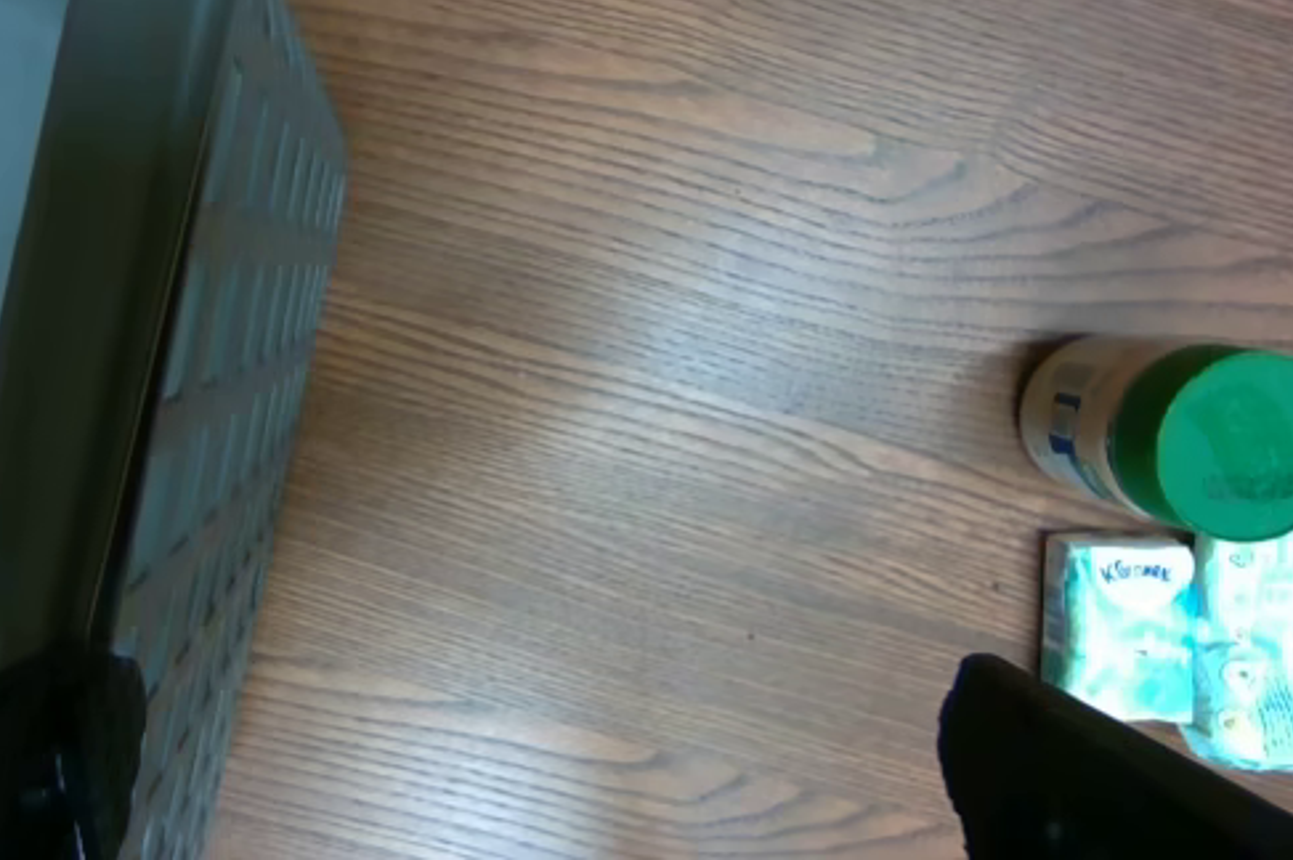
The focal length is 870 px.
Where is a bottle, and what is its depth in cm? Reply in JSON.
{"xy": [1198, 431], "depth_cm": 28.5}
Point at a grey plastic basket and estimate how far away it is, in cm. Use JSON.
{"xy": [83, 221], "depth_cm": 9.8}
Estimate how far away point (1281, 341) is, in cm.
36.8
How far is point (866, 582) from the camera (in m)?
0.381
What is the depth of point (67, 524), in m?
0.100
